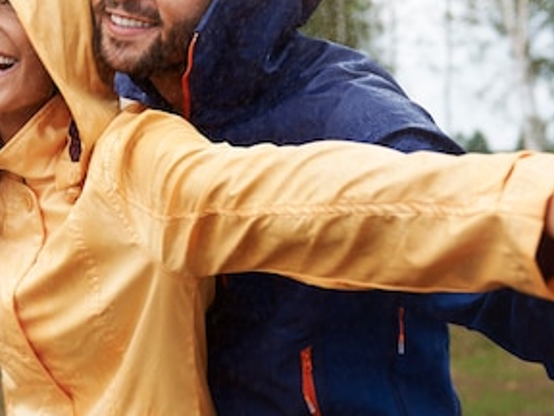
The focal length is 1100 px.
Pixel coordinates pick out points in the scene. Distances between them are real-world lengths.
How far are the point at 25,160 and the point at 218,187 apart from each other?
0.63 m

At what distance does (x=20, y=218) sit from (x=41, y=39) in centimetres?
32

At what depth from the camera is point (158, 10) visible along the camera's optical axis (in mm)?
1743

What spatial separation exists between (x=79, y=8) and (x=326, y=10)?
7.13ft

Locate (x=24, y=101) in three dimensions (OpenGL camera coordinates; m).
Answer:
(-0.44, 0.19, -1.93)

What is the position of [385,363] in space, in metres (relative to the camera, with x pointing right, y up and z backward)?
(0.17, -0.25, -1.75)

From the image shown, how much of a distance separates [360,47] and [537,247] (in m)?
2.97

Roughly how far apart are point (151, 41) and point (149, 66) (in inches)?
1.6

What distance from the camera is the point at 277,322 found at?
1.75m

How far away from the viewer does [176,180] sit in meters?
1.40

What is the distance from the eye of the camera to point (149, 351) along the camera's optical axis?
5.64ft

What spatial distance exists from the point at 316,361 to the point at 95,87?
593mm

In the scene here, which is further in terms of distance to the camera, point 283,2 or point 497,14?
point 497,14

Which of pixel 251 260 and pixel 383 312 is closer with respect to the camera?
pixel 251 260

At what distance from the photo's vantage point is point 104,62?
187 cm

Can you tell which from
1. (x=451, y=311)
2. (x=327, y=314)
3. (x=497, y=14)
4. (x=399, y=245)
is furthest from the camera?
(x=497, y=14)

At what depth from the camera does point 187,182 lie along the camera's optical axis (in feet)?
4.55

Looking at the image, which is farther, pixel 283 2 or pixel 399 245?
pixel 283 2

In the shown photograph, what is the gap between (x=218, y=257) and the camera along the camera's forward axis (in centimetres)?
138

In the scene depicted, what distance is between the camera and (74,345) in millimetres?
1749

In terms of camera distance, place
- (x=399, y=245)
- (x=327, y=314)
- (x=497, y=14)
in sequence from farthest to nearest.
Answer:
(x=497, y=14) → (x=327, y=314) → (x=399, y=245)

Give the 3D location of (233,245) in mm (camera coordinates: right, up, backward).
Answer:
(-53, -46, -1347)

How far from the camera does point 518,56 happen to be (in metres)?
4.25
